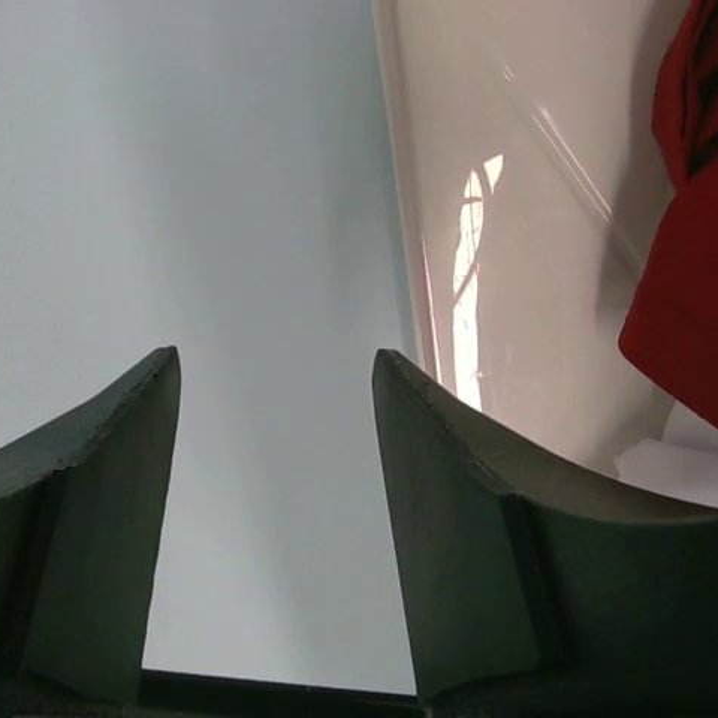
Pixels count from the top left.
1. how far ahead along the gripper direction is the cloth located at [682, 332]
4.5 cm
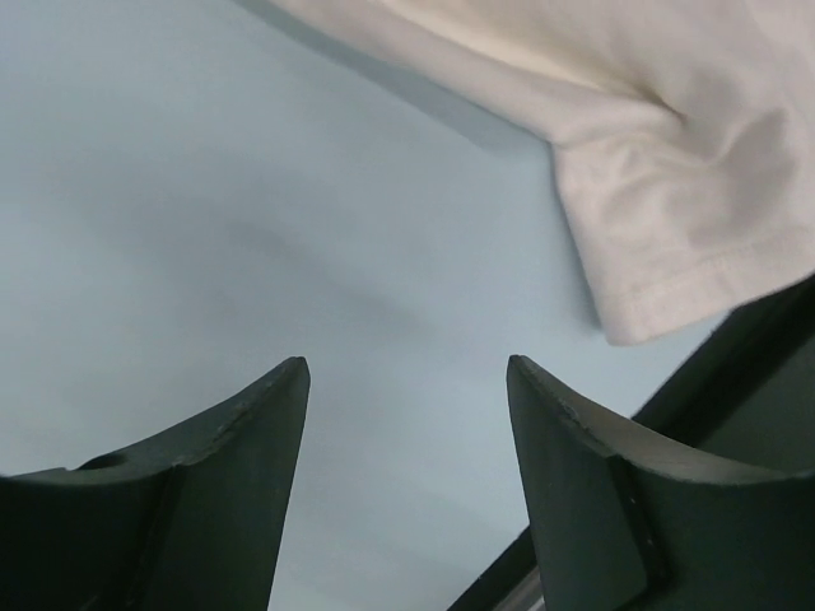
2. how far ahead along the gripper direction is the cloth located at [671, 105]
9.1 cm
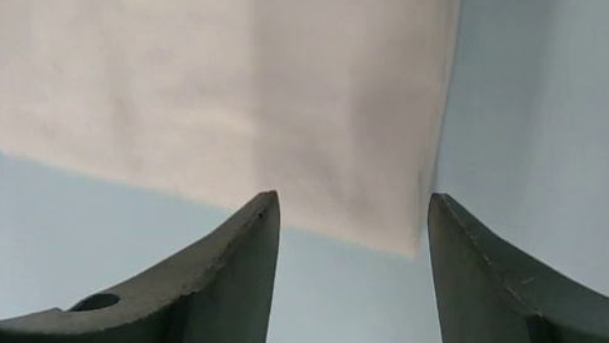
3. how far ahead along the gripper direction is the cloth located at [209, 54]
9.8 cm
